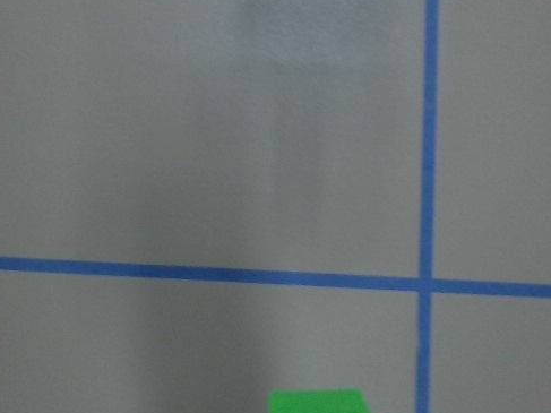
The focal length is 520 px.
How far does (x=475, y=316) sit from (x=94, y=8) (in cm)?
36.5

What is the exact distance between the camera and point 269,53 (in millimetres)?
392

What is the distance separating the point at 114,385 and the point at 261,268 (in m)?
0.137

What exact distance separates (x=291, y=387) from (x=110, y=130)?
232mm

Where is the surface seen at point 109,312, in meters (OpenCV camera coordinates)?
(-0.122, 0.078, 0.387)

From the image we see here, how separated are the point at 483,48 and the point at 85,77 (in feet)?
0.982

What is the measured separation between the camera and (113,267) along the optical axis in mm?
388

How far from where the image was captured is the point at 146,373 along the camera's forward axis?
38.4cm

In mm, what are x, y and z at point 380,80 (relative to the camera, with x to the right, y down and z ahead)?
(78, -94, 388)

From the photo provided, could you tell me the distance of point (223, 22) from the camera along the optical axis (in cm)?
39.4

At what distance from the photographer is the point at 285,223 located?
0.386m

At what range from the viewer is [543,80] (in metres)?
0.384

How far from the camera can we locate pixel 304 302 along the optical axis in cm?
38.3

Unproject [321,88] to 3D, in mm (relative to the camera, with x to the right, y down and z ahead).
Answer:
(35, -88, 390)

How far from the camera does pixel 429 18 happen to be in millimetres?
389

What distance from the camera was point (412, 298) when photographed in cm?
38.0

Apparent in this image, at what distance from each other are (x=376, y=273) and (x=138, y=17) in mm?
262

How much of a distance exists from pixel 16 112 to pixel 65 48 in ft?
0.200
